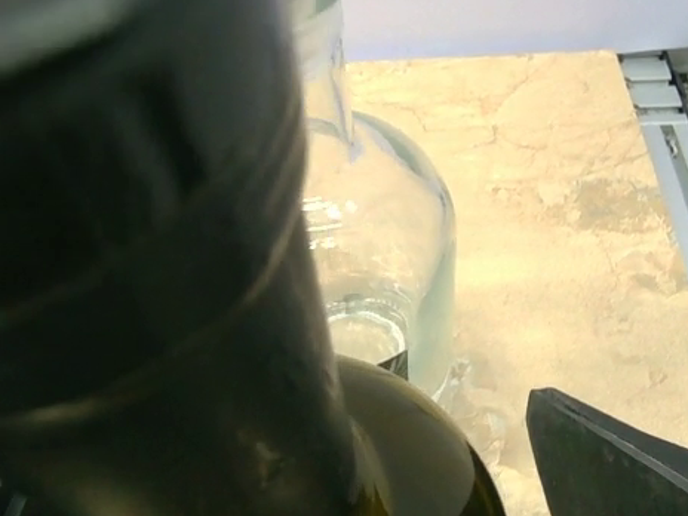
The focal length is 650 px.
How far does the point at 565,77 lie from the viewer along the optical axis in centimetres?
45.3

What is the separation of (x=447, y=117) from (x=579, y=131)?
0.287 feet

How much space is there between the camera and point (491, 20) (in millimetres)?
461

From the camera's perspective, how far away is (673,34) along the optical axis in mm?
460

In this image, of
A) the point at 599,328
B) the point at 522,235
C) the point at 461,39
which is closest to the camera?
the point at 599,328

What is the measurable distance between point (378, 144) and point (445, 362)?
0.542 feet

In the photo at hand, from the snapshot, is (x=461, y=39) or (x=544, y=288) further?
(x=461, y=39)

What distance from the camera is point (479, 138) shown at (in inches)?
16.77

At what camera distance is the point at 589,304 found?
0.343m

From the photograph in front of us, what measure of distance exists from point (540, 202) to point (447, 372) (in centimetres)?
12.8

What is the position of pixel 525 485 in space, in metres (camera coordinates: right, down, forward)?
(0.082, 0.103, 0.292)

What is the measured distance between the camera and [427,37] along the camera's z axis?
1.561 feet

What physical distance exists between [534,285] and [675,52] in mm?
256

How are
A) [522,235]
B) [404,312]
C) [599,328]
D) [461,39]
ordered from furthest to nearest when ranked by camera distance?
[461,39], [522,235], [599,328], [404,312]

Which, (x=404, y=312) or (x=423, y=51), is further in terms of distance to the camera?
(x=423, y=51)

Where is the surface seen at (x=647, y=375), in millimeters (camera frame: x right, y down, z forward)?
(150, 58, 316)

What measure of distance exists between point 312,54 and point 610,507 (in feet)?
0.367

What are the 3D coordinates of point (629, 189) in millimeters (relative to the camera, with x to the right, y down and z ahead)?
(173, -42, 387)

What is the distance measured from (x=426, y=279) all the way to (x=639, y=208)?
0.232m

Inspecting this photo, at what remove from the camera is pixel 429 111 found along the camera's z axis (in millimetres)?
446

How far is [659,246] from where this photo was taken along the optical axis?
1.181ft

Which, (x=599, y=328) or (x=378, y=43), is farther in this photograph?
(x=378, y=43)

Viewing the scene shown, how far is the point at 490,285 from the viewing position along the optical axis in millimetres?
356
